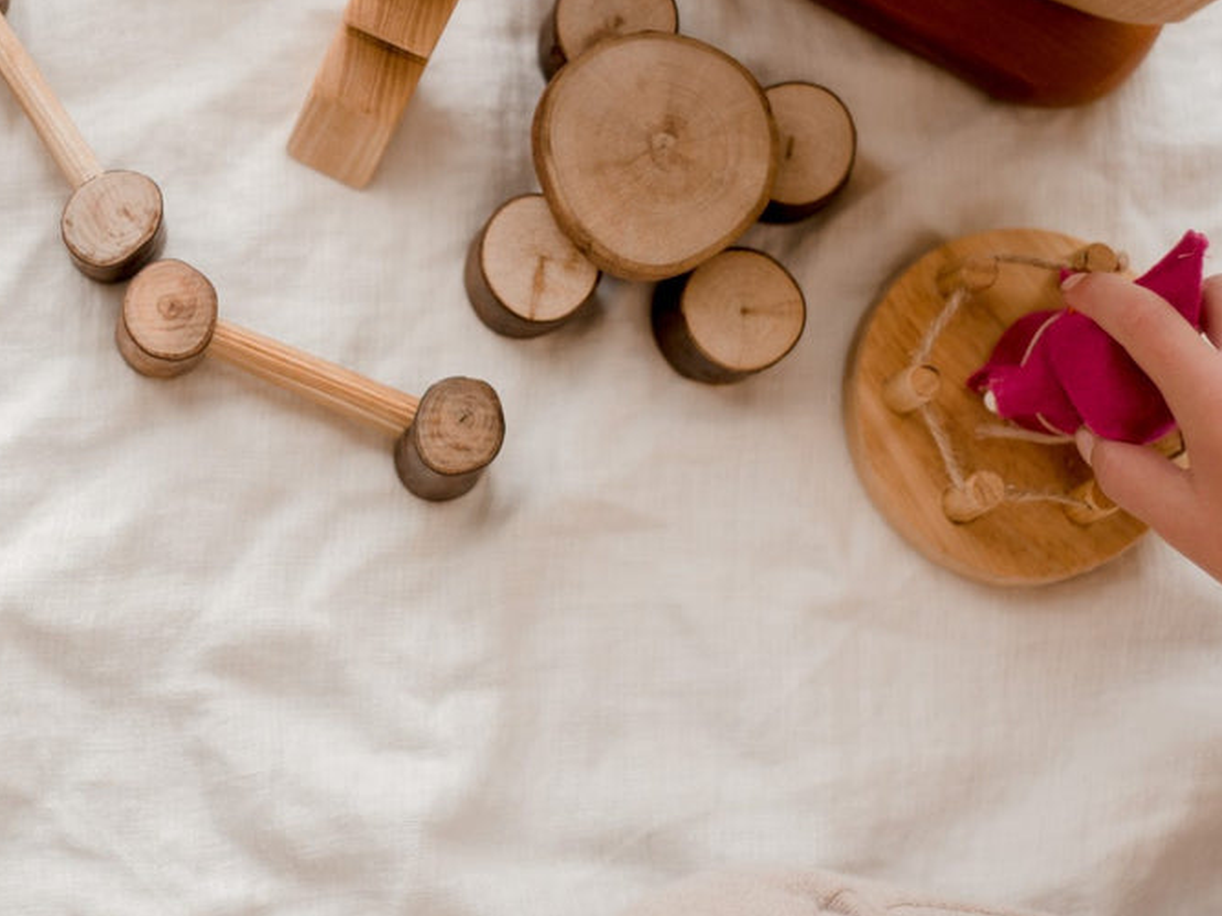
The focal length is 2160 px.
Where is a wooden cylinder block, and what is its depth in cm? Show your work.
Pixel: (654, 151)
Opposite edges: (645, 32), (662, 275)
Size in the image = √((662 − 645)² + (275 − 32)²) = 244 px
Actual size ≈ 6.5 cm
Distance from the camera = focal length × actual size ÷ size in the image = 2160 × 6.5 ÷ 244 = 57.5 cm
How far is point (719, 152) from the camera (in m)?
0.575
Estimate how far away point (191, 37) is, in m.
0.627
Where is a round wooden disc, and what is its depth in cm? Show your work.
Pixel: (964, 418)
Opposite edges: (922, 257), (1019, 583)
Size in the image = √((1019 − 922)² + (583 − 257)²) = 340 px
Actual size ≈ 9.6 cm
Distance from the camera = focal length × actual size ÷ size in the image = 2160 × 9.6 ÷ 340 = 61.0 cm
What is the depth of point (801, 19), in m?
0.645
